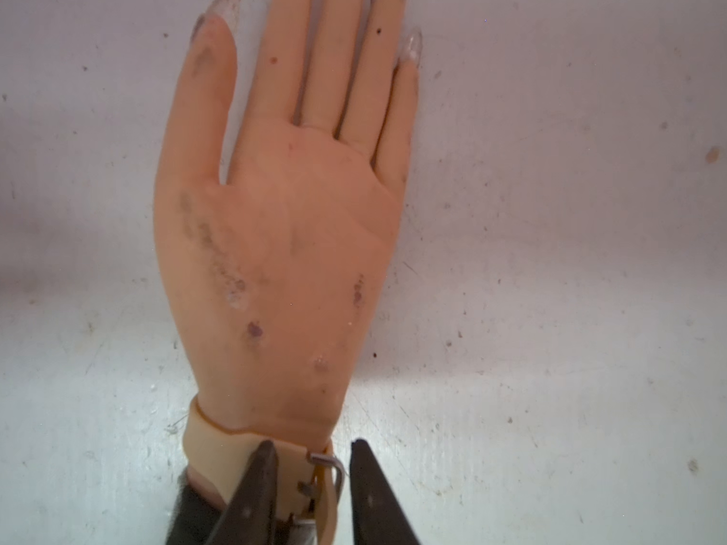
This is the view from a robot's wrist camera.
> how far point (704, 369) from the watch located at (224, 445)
21.9 centimetres.
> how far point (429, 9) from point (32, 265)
19.8 centimetres.
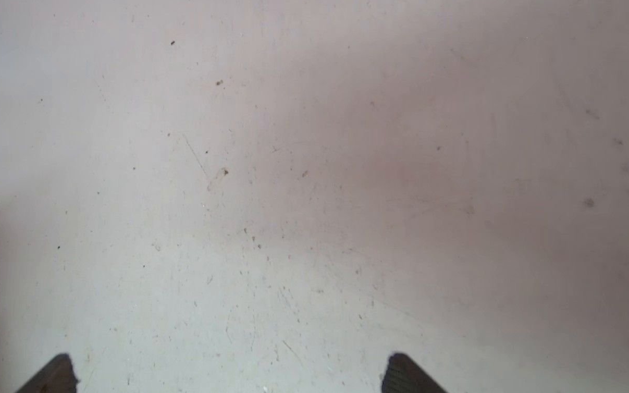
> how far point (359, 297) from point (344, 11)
13.5 centimetres.
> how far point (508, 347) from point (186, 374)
15.3 centimetres.
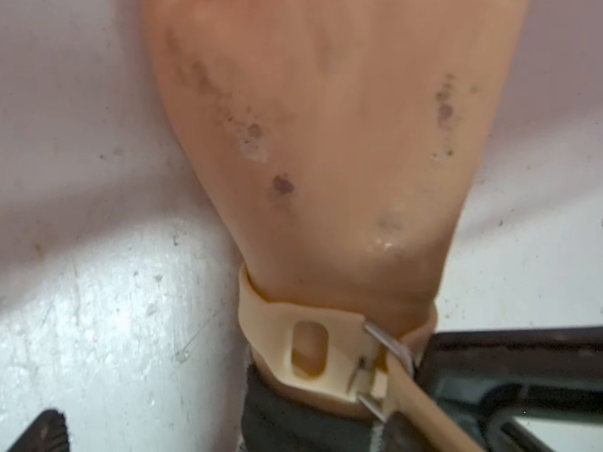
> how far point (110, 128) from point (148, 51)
2.1 centimetres.
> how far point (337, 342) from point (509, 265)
13.9 centimetres.
